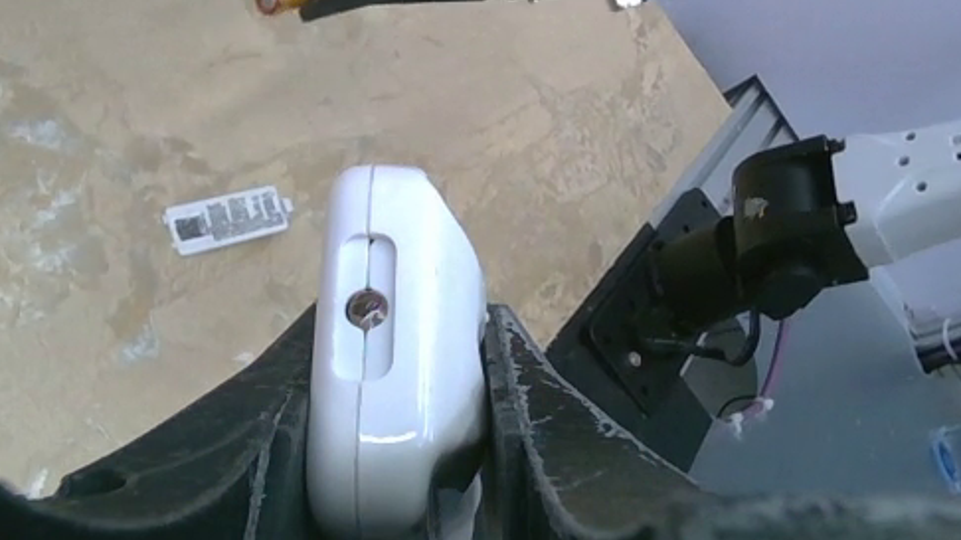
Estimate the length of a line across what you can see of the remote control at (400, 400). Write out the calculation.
True size ≈ 2.1 cm
Opposite edges: (310, 396), (486, 405)
Size in pixels = sqrt((486 - 310)^2 + (405 - 396)^2) = 176 px
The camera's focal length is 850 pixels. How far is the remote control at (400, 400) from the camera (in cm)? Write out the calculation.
Depth = focal length * true size / size in pixels = 850 * 2.1 / 176 = 10.1 cm
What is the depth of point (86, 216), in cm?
36.5
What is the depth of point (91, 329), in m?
0.347
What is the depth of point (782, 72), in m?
0.794
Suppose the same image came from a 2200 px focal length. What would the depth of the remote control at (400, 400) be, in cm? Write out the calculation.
Depth = focal length * true size / size in pixels = 2200 * 2.1 / 176 = 26.2 cm
